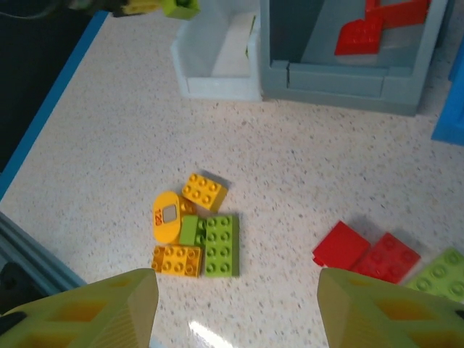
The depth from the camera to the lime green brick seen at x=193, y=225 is 31.0 cm.
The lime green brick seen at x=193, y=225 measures 2.6 cm across.
